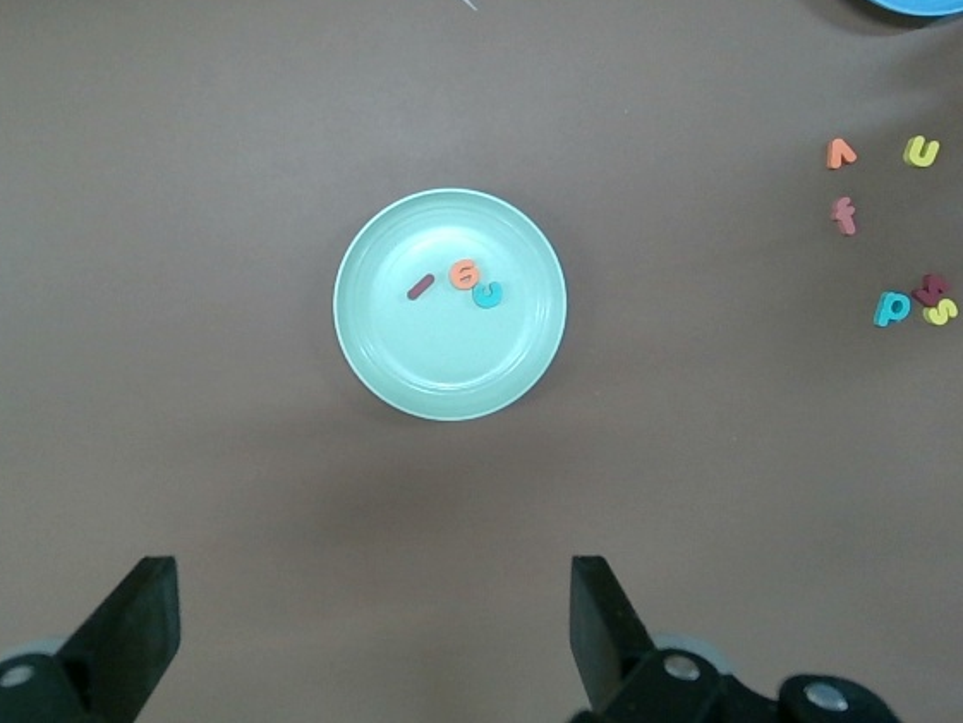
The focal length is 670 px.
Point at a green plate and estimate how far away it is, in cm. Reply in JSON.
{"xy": [442, 358], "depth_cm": 58.5}
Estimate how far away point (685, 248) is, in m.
0.59
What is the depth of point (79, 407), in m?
0.59
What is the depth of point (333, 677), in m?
0.62
